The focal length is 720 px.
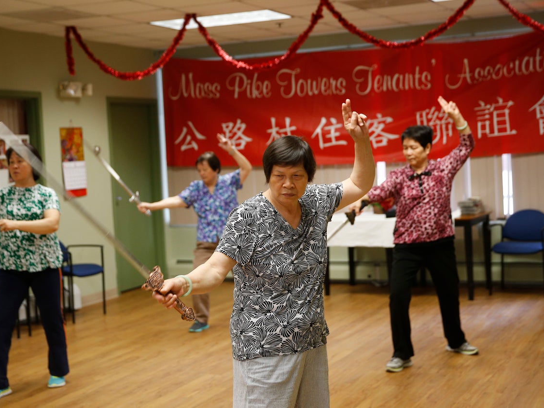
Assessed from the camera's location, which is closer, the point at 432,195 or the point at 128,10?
the point at 432,195

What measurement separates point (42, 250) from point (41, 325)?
94.9 inches

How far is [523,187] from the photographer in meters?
7.23

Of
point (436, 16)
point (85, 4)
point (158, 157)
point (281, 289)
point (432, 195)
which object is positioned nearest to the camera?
point (281, 289)

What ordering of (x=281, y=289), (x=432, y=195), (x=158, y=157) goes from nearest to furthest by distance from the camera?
(x=281, y=289) → (x=432, y=195) → (x=158, y=157)

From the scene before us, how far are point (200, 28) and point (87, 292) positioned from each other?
3.00 m

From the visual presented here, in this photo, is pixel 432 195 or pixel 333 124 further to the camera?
pixel 333 124

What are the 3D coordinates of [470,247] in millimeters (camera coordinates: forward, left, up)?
(6713, -1838, -407)

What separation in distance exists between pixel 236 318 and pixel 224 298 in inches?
201

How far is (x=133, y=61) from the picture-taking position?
26.9ft

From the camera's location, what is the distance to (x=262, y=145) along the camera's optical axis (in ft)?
26.6

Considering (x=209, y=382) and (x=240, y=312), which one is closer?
(x=240, y=312)

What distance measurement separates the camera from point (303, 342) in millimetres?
2398

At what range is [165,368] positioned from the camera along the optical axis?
501 centimetres

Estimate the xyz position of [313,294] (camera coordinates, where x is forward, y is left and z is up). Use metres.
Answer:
(2.42, -0.14, -0.30)

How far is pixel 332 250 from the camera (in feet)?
26.3

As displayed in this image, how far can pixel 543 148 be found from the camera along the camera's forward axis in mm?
7045

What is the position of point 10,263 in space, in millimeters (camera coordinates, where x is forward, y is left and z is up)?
(4399, 1595, -363)

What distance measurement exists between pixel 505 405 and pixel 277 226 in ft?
7.32

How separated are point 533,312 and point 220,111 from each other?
13.3ft

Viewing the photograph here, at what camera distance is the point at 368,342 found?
5.44m

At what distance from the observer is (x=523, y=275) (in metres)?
7.24

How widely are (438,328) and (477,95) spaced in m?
2.66
